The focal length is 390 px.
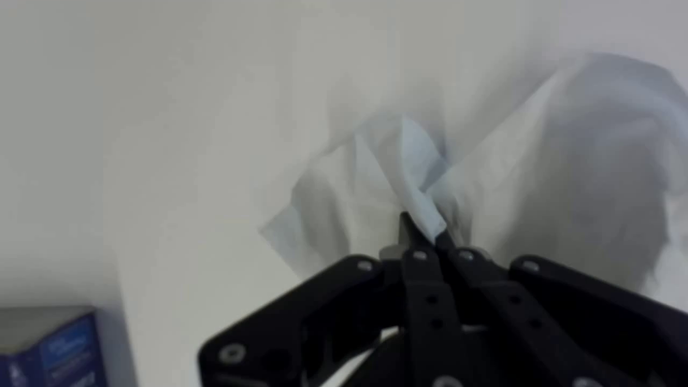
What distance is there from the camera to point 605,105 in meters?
0.15

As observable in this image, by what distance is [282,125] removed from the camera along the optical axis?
174 mm

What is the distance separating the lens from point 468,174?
0.534 ft

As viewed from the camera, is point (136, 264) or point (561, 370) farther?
point (136, 264)

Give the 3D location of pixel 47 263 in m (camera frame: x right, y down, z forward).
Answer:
(-0.153, 0.035, 0.201)

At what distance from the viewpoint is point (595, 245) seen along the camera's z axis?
0.538 feet

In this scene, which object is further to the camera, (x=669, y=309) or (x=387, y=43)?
(x=387, y=43)

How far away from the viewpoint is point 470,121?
0.532 feet

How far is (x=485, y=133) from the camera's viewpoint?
0.532 feet

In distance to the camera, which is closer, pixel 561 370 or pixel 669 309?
pixel 561 370

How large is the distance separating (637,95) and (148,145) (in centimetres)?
20.7

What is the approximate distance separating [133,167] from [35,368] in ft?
0.31

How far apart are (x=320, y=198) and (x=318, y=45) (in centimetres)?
6.5

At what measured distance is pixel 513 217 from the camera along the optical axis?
0.17 m

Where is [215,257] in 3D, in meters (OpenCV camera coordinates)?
(-0.063, 0.030, 0.189)

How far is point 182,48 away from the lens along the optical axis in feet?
0.57

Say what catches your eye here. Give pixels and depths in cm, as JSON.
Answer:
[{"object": "cloth", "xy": [592, 177], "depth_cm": 16.0}]

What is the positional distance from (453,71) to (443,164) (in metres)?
0.04
